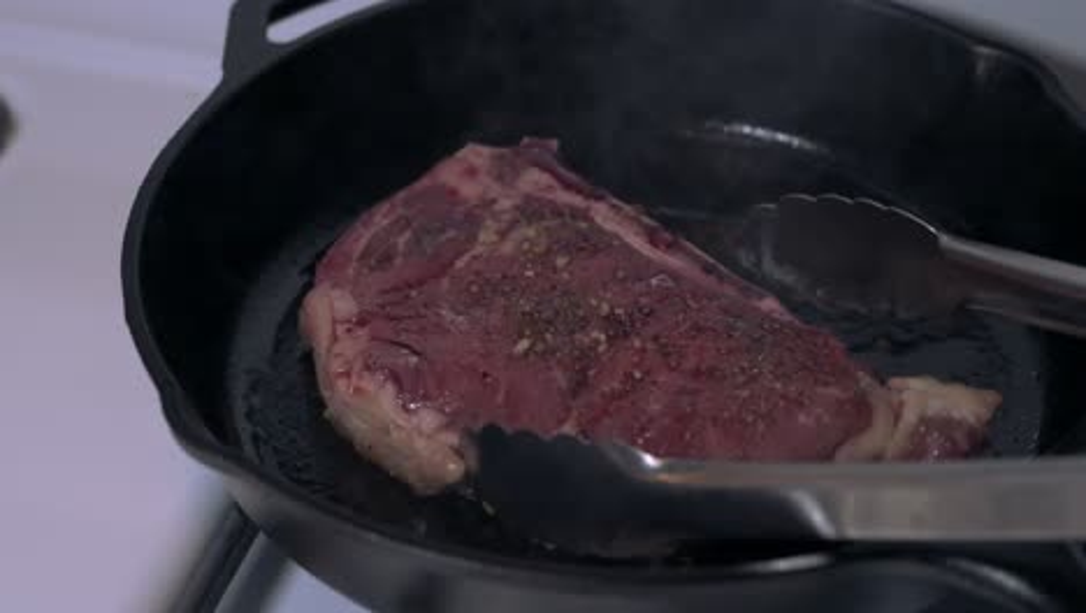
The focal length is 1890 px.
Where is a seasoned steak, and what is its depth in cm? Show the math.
Pixel: (581, 335)
Endpoints: (316, 279), (992, 412)
Size in the image = √((992 − 316)² + (412 − 279)²) = 689 px
True size ≈ 21.0 cm
Distance = focal length × true size ÷ size in the image = 1890 × 21.0 ÷ 689 = 57.6 cm
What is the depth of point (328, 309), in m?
0.599
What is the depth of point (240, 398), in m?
0.604
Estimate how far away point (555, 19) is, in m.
0.697
